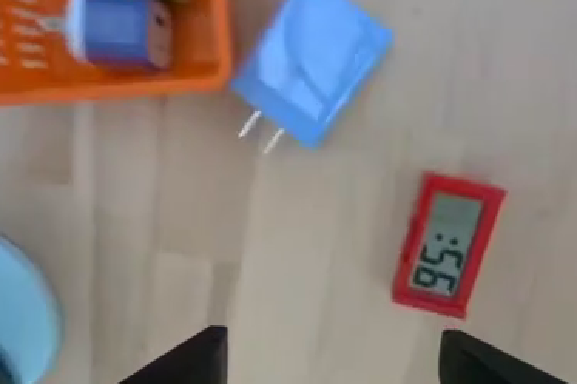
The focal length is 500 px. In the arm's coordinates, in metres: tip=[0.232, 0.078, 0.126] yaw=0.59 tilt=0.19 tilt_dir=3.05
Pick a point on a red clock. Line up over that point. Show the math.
Red clock: pixel (451, 245)
Where the gripper would land: (350, 238)
Error right in the picture ~ 0.045 m
Error up in the picture ~ 0.000 m
Picture right, in the arm's axes = (cos(yaw), sin(yaw)) = (cos(0.59), sin(0.59)) = (0.831, 0.556)
Picture up, in the arm's axes = (-sin(yaw), cos(yaw)) = (-0.556, 0.831)
Move = error right * picture right + error up * picture up = 0.045 * (0.831, 0.556) + 0.000 * (-0.556, 0.831) = (0.037, 0.025) m
Goal = tip + move = (0.232, 0.078) + (0.037, 0.025) = (0.269, 0.103) m
Length of the move = sqrt(0.037**2 + 0.025**2) = 0.045 m
Lined up already (within 0.02 m)? 0.045 >= 0.02, so no
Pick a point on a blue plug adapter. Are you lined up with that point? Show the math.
Blue plug adapter: pixel (312, 60)
Where the gripper would land: (350, 238)
Error right in the picture ~ -0.016 m
Error up in the picture ~ 0.077 m
Picture right, in the arm's axes = (cos(yaw), sin(yaw)) = (cos(0.59), sin(0.59)) = (0.831, 0.556)
Picture up, in the arm's axes = (-sin(yaw), cos(yaw)) = (-0.556, 0.831)
Move = error right * picture right + error up * picture up = -0.016 * (0.831, 0.556) + 0.077 * (-0.556, 0.831) = (-0.056, 0.055) m
Goal = tip + move = (0.232, 0.078) + (-0.056, 0.055) = (0.176, 0.133) m
Length of the move = sqrt((-0.056)**2 + 0.055**2) = 0.078 m
Lined up (within 0.02 m)? 0.078 >= 0.02, so no
